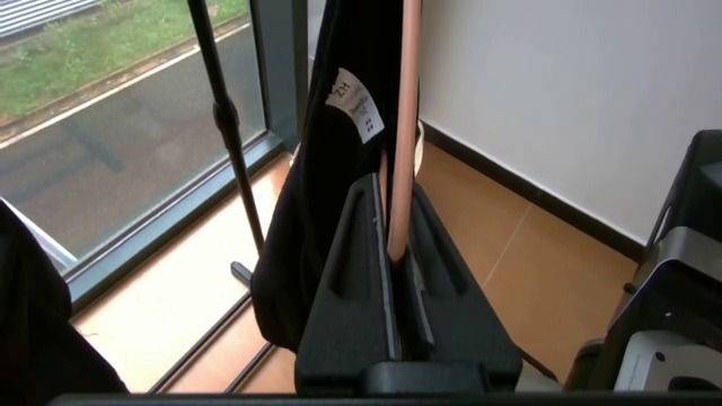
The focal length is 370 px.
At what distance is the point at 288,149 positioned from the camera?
61.38 inches

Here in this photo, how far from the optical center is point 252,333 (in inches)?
44.67

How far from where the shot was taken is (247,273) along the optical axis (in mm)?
1227

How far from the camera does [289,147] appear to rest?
1549mm
